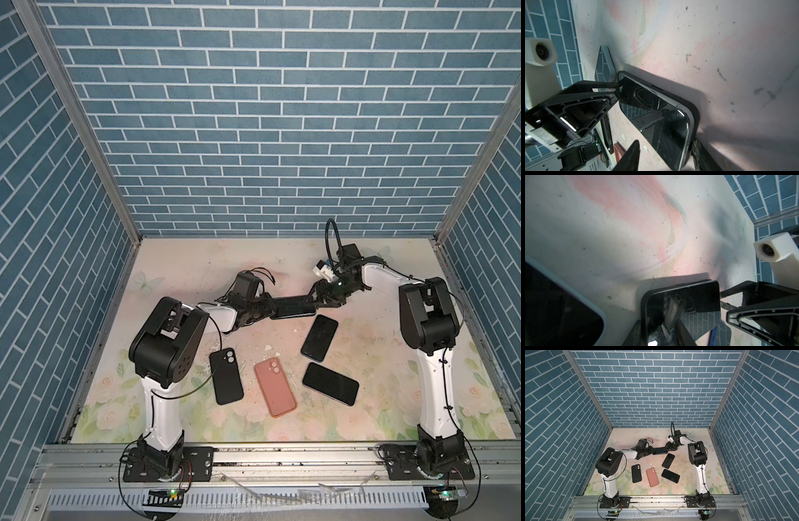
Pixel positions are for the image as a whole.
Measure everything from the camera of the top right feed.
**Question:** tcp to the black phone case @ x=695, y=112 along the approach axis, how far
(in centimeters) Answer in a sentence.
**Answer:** Along the tool axis, the black phone case @ x=695, y=112 sits beyond the tool tip by 0.7 cm.

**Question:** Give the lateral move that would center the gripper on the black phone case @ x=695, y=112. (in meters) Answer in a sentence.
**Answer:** The left-right offset of the black phone case @ x=695, y=112 with respect to the end effector is 0.029 m right.

